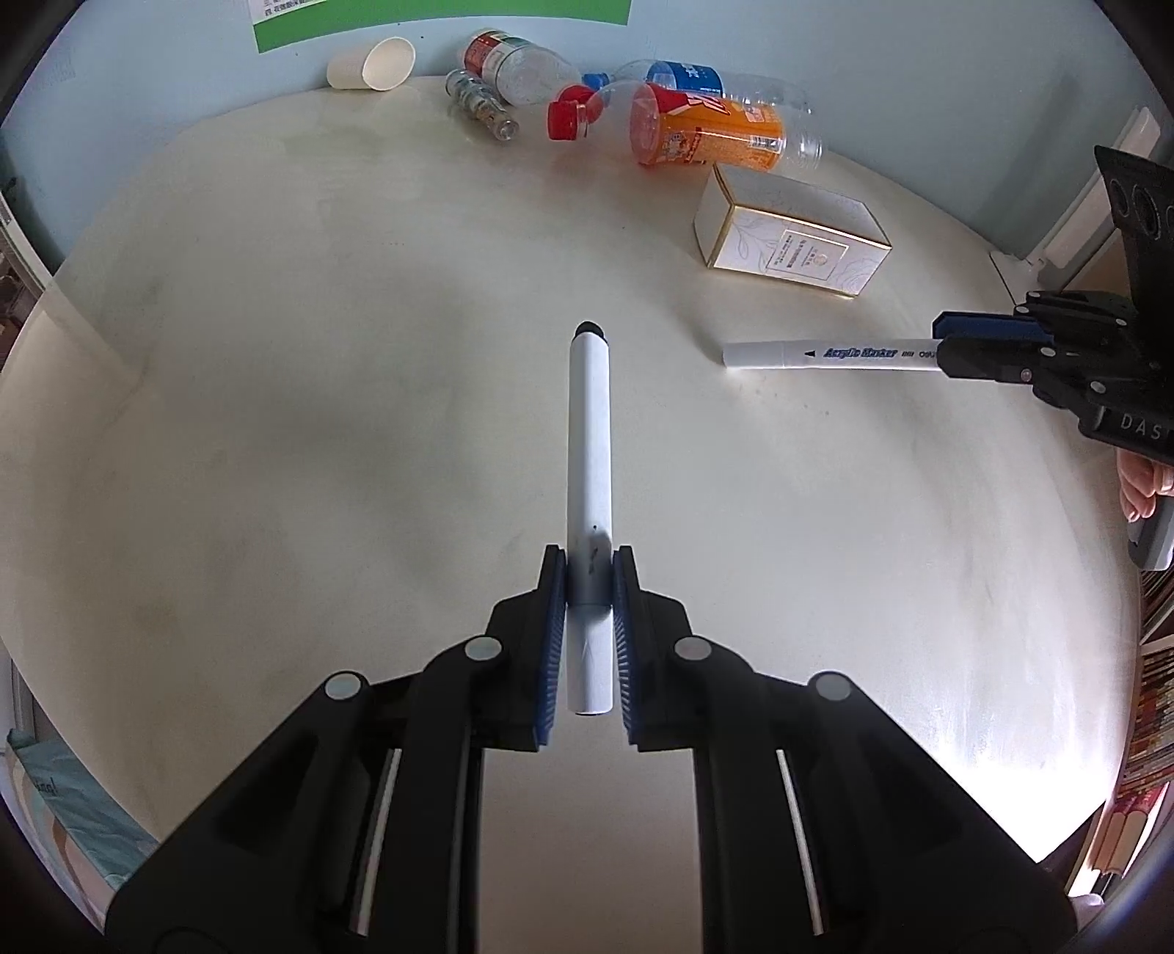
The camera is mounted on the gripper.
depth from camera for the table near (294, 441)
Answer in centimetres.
19.6 cm
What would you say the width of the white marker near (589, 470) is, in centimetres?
1.3 cm
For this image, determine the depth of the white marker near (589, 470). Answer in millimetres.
140 mm
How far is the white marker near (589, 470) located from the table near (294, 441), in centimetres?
16.1 cm
